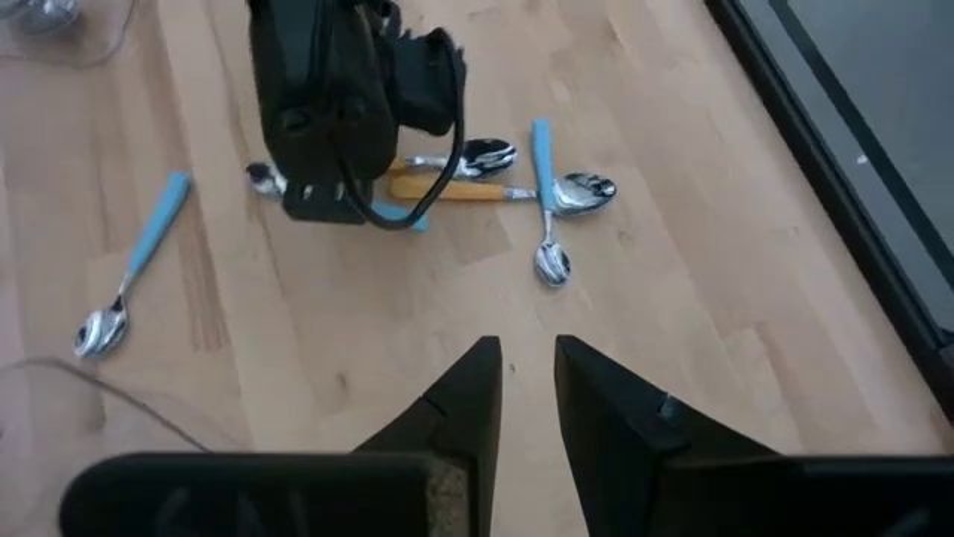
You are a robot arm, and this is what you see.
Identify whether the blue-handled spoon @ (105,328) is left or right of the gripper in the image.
left
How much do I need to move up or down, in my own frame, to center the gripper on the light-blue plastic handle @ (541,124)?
That's 2.8 cm up, gripper frame.
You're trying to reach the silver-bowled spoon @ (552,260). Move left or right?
I'm going with right.
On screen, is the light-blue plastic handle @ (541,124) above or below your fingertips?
In the camera image, the light-blue plastic handle @ (541,124) is above the fingertips.
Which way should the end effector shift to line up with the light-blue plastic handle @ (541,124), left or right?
I'd say right.
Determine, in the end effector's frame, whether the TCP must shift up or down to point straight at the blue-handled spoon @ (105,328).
In the gripper frame, the vertical direction toward the blue-handled spoon @ (105,328) is down.
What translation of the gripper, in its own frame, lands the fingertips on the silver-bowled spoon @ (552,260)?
It's 4.9 cm right, 7.4 cm down and 27.9 cm forward in the gripper's frame.
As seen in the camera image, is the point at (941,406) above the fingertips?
No.
